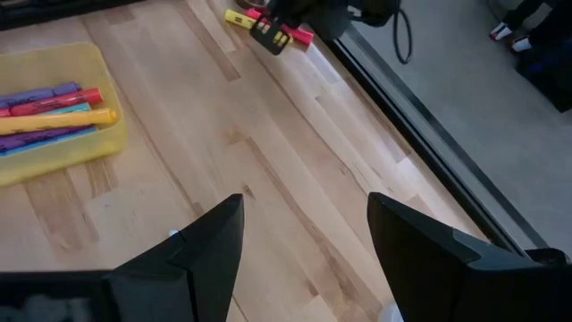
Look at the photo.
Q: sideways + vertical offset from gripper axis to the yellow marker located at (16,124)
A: left: 31.2cm, down: 2.2cm
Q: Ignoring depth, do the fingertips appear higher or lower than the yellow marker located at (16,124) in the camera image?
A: lower
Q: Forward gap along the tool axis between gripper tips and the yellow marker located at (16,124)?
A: ~21.9cm
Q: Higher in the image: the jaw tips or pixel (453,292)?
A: the jaw tips
